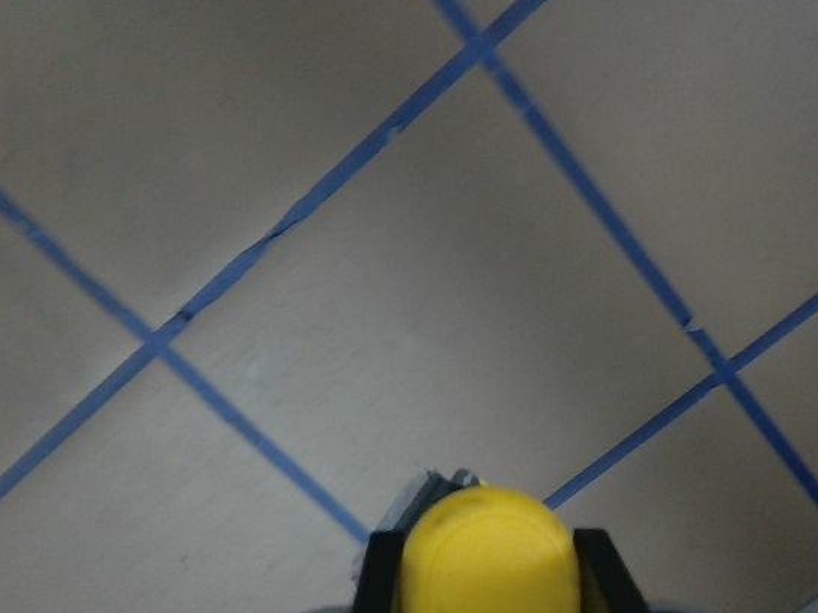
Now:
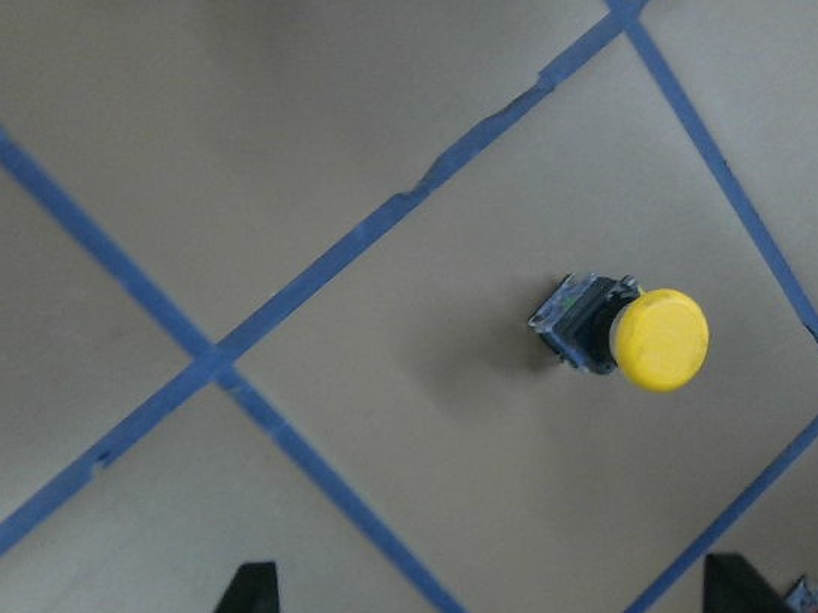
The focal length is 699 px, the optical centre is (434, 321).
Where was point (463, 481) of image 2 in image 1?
[673, 164]
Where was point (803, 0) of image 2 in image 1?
out of view
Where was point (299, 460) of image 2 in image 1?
[539, 137]
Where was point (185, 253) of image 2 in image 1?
out of view
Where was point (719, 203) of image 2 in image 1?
out of view
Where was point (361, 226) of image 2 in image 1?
out of view
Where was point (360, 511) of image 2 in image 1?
[585, 184]
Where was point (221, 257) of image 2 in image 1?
out of view
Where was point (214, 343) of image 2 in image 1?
[477, 33]
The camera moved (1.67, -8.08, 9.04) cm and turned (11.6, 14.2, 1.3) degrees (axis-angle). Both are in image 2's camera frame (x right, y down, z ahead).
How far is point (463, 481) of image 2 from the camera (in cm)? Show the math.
Match in image 1: (673, 164)
Lens distortion: small
Corrected for the turn = (673, 164) rotated by (-11.6, -14.2, -1.3) degrees = (486, 310)
Shift in y = 310 − 481 = -171 px
Pixels from centre = 310 − 321 = -11 px
Depth = (focal length × move down − pixels from centre × move ahead) ÷ shift = (699 × (-8.08) − (-11) × 9.04) ÷ (-171) = (-5647.92 − (-99.44)) ÷ (-171) = -5548.48 ÷ (-171) = 32.4 cm
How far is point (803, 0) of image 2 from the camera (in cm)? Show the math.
Match in image 1: out of view, so can't triangulate
Depth by eye ≈ 34.3 cm
